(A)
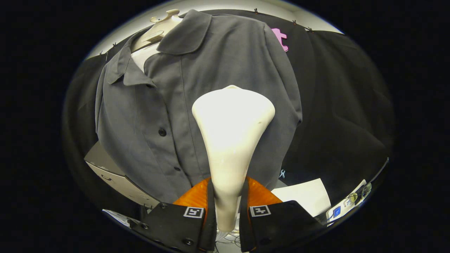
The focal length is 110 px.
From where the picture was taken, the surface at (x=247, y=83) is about 155 mm away.
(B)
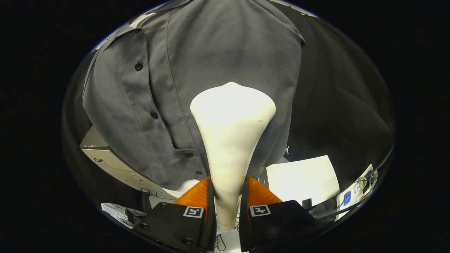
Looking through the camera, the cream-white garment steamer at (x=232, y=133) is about 118 mm away.
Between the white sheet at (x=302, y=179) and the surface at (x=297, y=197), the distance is 159 mm.
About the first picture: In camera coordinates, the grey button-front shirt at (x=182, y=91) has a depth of 157 mm.
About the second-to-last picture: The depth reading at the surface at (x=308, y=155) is 951 mm.
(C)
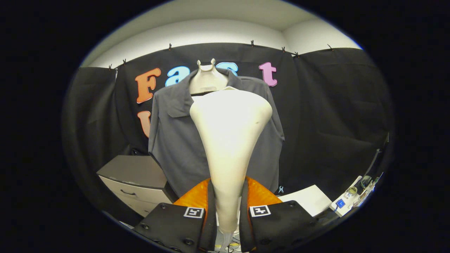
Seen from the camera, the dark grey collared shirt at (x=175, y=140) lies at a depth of 334 mm.
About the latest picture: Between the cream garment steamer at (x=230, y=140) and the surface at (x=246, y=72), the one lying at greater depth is the surface at (x=246, y=72).
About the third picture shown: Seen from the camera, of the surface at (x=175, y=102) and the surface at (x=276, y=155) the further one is the surface at (x=276, y=155).
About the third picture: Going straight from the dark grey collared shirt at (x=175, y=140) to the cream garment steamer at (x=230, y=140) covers 281 mm.
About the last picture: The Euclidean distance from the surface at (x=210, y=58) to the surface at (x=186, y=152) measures 883 mm.
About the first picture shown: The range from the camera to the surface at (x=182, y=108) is 166 mm.
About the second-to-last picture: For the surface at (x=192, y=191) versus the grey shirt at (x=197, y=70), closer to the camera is the surface at (x=192, y=191).
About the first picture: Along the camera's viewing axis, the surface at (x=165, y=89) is 152 mm out.
